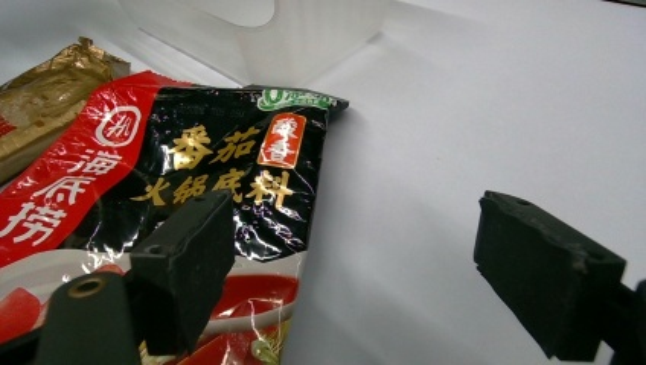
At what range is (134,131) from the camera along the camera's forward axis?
17.4cm

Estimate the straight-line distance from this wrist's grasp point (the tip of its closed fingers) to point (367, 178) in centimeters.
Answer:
6.6

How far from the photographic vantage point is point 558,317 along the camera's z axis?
65 millimetres

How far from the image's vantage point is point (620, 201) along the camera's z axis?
0.15 metres

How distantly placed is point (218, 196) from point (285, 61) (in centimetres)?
14.5

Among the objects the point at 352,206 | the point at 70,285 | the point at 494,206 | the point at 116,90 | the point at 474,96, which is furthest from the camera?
the point at 474,96

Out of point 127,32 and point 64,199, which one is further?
point 127,32

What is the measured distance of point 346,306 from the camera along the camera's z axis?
0.440 feet

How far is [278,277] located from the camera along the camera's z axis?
11.6cm

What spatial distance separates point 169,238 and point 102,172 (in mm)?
120

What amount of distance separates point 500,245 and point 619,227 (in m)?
0.11

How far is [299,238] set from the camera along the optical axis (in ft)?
0.41

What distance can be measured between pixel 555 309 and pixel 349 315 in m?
0.08

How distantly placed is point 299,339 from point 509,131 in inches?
6.27

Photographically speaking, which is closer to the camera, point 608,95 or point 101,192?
point 101,192

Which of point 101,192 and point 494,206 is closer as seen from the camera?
point 494,206

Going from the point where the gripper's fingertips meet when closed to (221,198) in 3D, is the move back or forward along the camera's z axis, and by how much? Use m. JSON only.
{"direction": "back", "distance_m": 0.025}

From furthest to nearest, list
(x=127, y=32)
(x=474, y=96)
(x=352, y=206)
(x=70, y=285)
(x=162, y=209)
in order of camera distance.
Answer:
(x=127, y=32)
(x=474, y=96)
(x=352, y=206)
(x=162, y=209)
(x=70, y=285)

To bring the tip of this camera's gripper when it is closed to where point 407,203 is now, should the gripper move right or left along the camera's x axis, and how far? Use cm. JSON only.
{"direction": "right", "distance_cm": 3.3}

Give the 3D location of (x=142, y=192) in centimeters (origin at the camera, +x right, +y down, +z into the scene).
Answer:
(-8.3, 0.5, 15.3)

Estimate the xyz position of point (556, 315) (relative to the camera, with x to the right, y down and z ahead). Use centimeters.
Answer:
(4.7, 2.7, 6.5)

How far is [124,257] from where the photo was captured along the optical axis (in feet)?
0.42

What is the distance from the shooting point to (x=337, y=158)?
0.19 metres

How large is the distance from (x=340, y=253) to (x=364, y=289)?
2.0cm

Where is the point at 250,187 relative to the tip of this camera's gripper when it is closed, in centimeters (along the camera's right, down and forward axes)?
(-3.9, -0.4, 2.6)

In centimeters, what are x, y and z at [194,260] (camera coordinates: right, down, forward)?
(-2.7, 1.7, 7.0)

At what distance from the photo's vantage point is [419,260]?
14.4 cm
